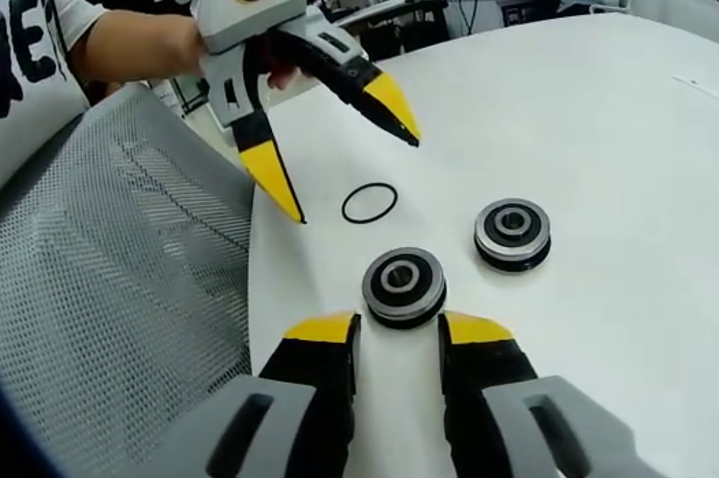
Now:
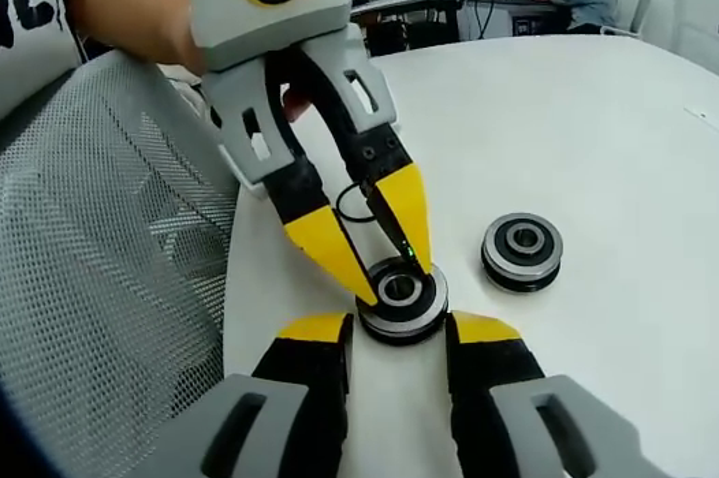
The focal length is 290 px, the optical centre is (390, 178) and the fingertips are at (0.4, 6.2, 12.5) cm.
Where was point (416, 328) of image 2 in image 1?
[416, 310]
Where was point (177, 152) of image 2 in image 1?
[189, 177]
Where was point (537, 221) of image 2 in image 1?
[524, 205]
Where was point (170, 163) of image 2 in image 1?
[184, 188]
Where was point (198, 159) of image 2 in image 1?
[210, 182]
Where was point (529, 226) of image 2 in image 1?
[516, 209]
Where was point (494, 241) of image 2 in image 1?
[483, 226]
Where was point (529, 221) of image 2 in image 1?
[516, 206]
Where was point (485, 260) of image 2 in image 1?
[477, 244]
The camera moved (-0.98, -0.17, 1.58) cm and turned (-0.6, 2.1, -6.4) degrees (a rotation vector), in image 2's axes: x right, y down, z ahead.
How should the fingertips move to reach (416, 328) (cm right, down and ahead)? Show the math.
Same point in image 1: (416, 310)
Lens distortion: large, but it mostly cancels out here
With the camera's turn undone = (416, 310) rotated by (0.6, -2.1, 6.4) degrees = (391, 308)
Shift in x = 391 − 416 = -25 px
Pixels from centre = 391 − 390 = 1 px
Depth = (focal length × move right − pixels from centre × move ahead) / shift = (290 × (-0.98) − 1 × 1.58) / (-25) = (-284.2 − 1.58) / (-25) = -285.78 / (-25) = 11.4 cm
Right of the camera ≈ 1.1 cm
Down from the camera ≈ 6.6 cm
Offset = (right, down, depth) − fingertips = (1.1, 6.6, 11.4) − (0.4, 6.2, 12.5) = (0.7, 0.4, -1.1) cm
Would the fingertips close on that exact spot? yes
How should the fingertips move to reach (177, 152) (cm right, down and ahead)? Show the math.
Same point in image 1: (189, 177)
Lens distortion: too large to triangulate
Depth by eye ≈ 20.4 cm
Right of the camera ≈ -18.9 cm
Down from the camera ≈ -2.3 cm
Offset = (right, down, depth) − fingertips = (-18.9, -2.3, 20.4) − (0.4, 6.2, 12.5) = (-19.3, -8.5, 7.9) cm
Would the fingertips close on that exact spot? no
